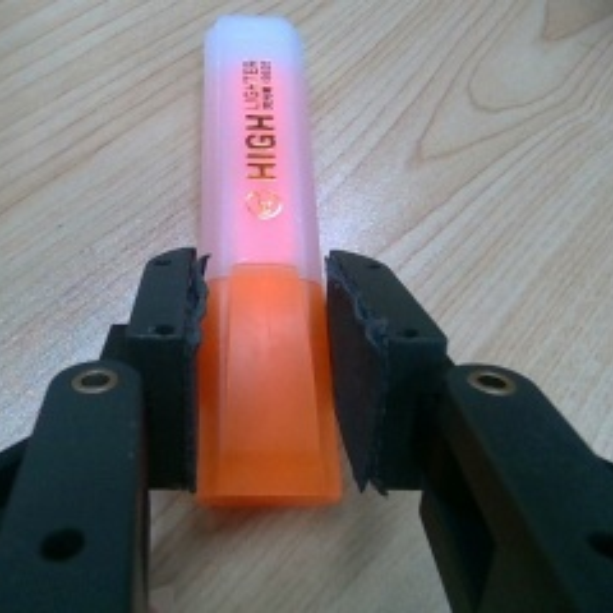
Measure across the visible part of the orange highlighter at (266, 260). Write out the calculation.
Physical size ≈ 2.0 cm
Edge pixels: (208, 260), (320, 260)
Apparent size = 320 − 208 = 112 px
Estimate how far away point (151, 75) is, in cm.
15.0
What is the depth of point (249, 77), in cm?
13.0
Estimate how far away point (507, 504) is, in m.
0.06
